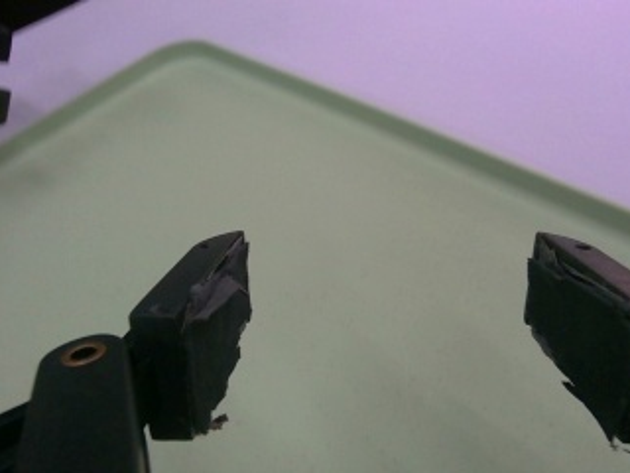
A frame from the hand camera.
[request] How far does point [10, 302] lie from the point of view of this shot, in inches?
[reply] 8.8 in.
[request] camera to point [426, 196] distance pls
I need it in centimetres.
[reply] 20.9 cm.
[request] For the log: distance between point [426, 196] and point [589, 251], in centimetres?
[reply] 12.8 cm.
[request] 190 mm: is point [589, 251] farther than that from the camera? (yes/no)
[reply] No.
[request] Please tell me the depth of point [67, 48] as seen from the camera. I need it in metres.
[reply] 0.395 m.
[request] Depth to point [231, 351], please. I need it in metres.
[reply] 0.085 m.
